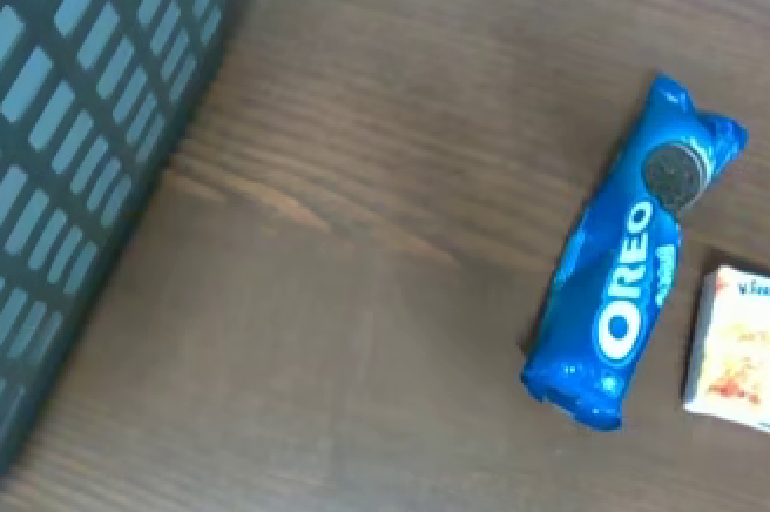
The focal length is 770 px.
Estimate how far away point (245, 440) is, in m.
0.39
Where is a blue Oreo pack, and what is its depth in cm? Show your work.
Pixel: (616, 271)
Edges: (576, 229), (672, 272)
Apparent size = √((672 − 576)² + (272 − 229)²) = 105 px
Real size ≈ 5.6 cm
Distance from the camera = focal length × real size ÷ apparent size = 770 × 5.6 ÷ 105 = 41.1 cm
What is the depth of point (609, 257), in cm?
39.4
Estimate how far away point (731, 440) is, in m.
0.39
